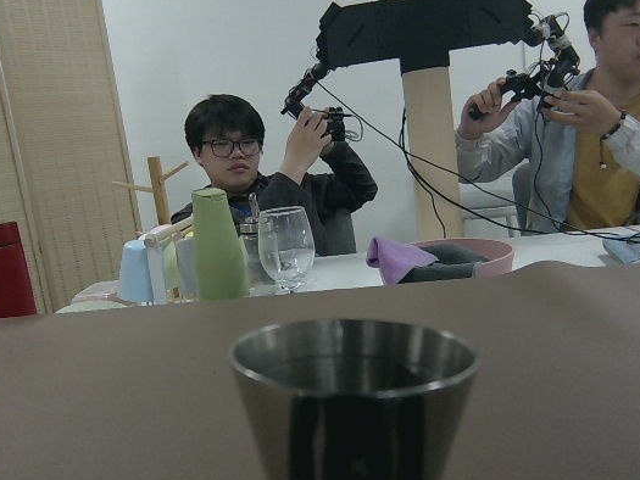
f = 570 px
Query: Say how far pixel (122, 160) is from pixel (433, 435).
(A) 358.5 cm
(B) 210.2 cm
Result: (B)
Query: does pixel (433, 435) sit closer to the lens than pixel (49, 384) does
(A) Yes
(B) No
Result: (A)
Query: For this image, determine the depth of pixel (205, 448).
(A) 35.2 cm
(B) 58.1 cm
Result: (A)
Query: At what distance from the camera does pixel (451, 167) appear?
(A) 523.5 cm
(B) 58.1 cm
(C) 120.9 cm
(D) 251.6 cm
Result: (C)
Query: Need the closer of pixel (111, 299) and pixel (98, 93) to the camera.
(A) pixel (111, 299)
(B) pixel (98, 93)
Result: (A)
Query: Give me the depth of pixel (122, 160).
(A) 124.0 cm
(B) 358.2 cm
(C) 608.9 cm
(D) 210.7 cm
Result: (D)
